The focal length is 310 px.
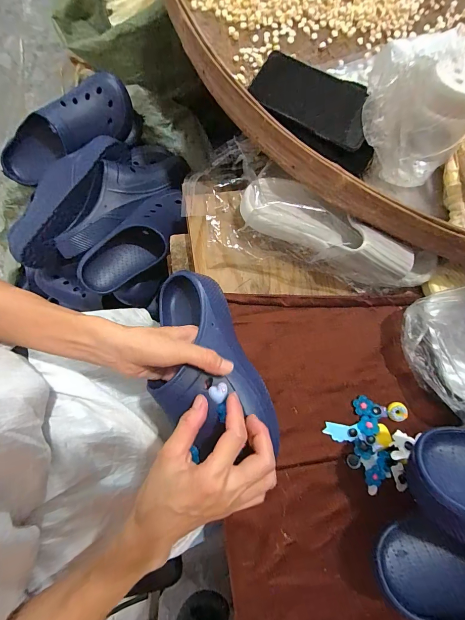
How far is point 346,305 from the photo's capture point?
1.421 feet

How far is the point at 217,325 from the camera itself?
0.349 metres

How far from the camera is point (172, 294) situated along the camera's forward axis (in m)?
0.399

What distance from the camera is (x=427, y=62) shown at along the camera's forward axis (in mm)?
313

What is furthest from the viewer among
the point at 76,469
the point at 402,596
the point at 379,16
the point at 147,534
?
the point at 379,16

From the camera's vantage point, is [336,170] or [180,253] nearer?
[336,170]

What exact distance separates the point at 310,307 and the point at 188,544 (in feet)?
1.382

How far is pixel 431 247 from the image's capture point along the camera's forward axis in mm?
370

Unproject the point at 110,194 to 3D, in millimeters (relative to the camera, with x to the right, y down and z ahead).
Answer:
(-230, -218, 586)

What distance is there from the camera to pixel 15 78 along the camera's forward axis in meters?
1.324

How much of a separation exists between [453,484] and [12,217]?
102.8 cm

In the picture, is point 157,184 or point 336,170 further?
point 157,184

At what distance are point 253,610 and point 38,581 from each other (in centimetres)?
24.3

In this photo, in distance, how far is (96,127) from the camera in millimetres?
619

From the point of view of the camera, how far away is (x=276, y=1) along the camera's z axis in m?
0.471

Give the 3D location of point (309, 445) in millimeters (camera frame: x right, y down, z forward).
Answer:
(98, 173, 396)

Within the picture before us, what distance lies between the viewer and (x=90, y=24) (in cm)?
95.5

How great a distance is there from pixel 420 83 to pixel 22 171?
710 millimetres

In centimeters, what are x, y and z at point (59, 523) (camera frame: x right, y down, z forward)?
(-19.6, 24.1, 35.1)

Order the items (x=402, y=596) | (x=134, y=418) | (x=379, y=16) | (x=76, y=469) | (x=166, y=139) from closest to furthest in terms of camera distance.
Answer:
1. (x=402, y=596)
2. (x=76, y=469)
3. (x=134, y=418)
4. (x=379, y=16)
5. (x=166, y=139)

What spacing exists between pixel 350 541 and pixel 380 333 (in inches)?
10.39

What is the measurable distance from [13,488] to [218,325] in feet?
0.790

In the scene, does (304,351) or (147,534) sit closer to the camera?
(147,534)
